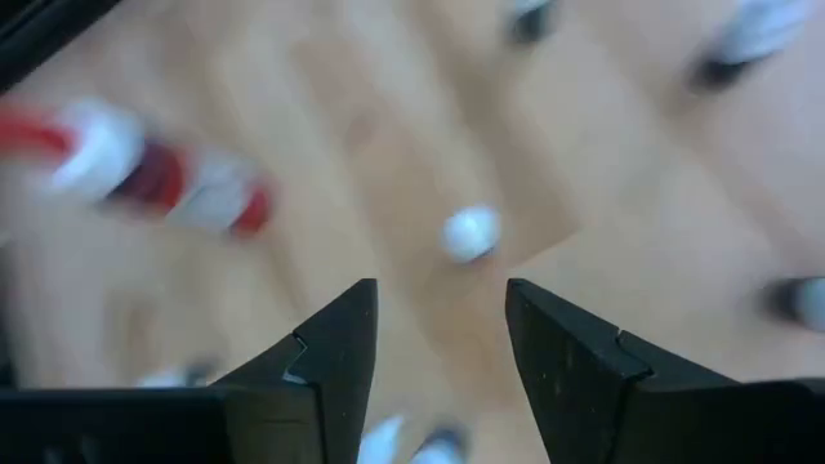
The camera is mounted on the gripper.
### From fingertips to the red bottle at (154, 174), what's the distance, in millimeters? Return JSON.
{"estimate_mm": 118}

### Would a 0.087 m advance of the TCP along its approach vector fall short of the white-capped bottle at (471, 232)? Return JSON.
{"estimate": false}

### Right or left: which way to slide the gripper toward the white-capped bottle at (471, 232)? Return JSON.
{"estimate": "right"}

